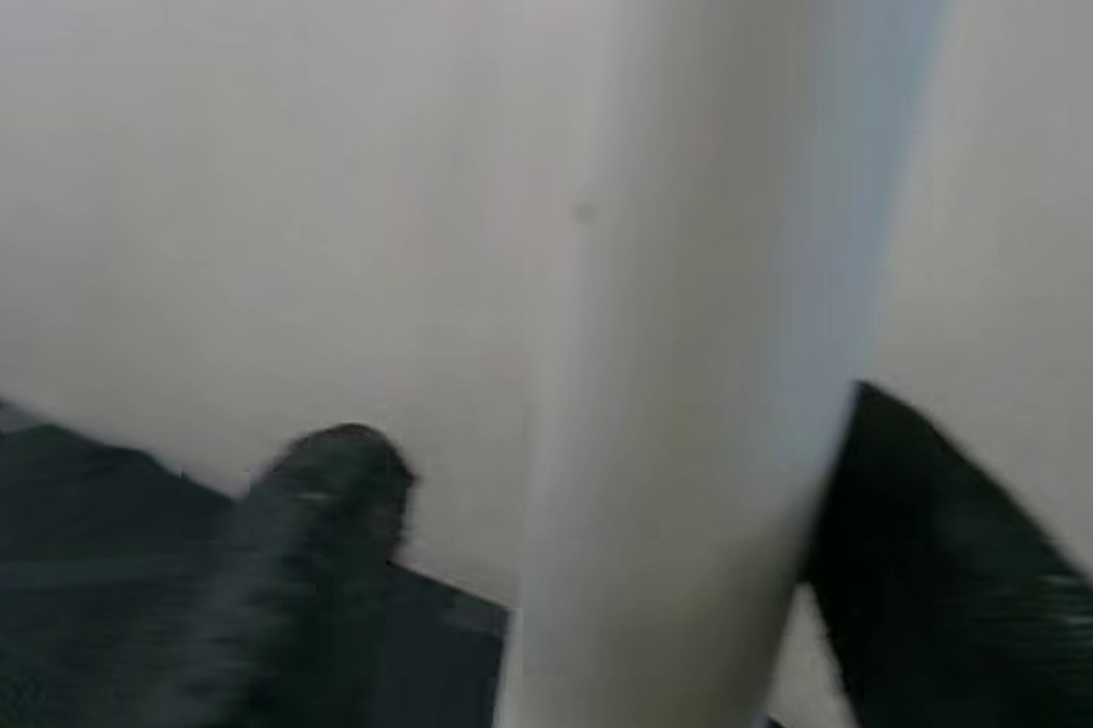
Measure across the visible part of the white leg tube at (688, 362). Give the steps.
Actual size ≈ 2.5 cm
Edges: (563, 342), (848, 389)
Size in pixels = √((848 - 563)² + (389 - 342)²) = 289 px
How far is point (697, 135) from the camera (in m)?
0.07
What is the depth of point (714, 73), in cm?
6.4
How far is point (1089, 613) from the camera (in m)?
0.06
